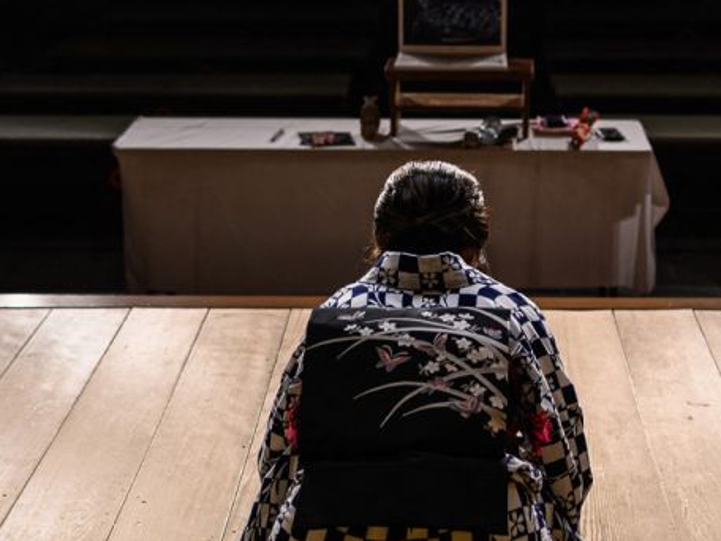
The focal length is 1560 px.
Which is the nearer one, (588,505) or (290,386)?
(290,386)

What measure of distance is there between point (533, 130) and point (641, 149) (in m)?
0.38

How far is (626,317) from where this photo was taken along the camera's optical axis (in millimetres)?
4289

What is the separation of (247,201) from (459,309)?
105 inches

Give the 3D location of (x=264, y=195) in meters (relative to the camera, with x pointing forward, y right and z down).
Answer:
(5.06, -0.31, -0.24)

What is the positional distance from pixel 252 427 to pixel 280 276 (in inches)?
62.1

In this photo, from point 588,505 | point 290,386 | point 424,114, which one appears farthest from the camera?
point 424,114

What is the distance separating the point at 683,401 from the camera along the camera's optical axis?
3.70m

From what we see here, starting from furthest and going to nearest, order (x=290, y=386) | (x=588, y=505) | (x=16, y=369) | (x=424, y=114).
(x=424, y=114) → (x=16, y=369) → (x=588, y=505) → (x=290, y=386)

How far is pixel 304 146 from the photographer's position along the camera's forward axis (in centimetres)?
503

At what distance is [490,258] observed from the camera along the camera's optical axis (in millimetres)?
5062

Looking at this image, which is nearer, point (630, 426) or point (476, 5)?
point (630, 426)

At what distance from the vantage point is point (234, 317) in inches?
171

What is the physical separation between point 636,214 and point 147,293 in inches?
63.3

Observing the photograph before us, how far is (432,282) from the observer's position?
2.55m

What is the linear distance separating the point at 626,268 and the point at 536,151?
49cm

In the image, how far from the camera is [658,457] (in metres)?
3.39

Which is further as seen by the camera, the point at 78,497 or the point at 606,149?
the point at 606,149

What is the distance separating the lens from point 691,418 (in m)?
3.60

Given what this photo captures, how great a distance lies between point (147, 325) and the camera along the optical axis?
4.27 meters

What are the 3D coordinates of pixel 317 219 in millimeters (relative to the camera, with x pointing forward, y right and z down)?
(5059, -139, -166)

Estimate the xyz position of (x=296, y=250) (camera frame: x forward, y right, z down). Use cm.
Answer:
(508, -21, -6)

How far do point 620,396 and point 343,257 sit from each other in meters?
1.53
